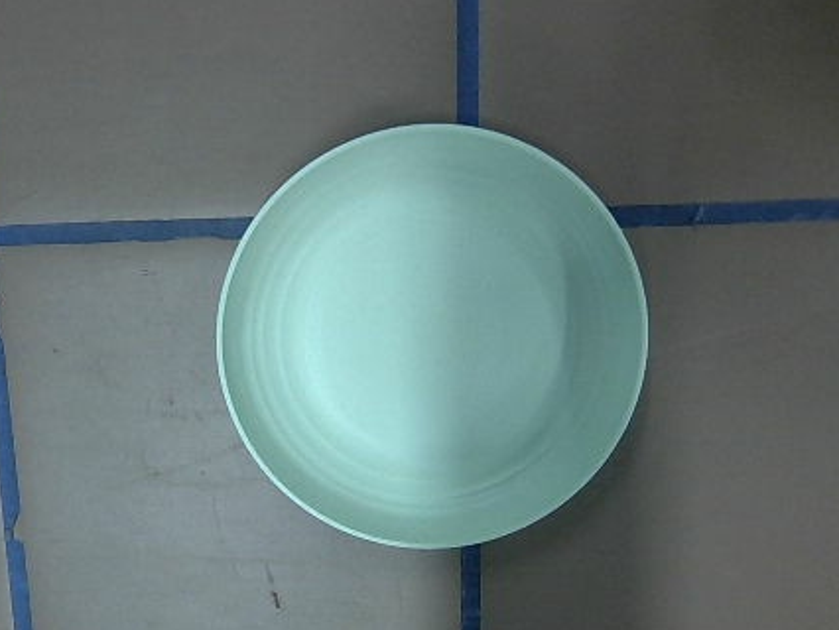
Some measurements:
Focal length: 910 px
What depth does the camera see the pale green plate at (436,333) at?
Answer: 44.7 cm
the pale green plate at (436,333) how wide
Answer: 20.0 cm
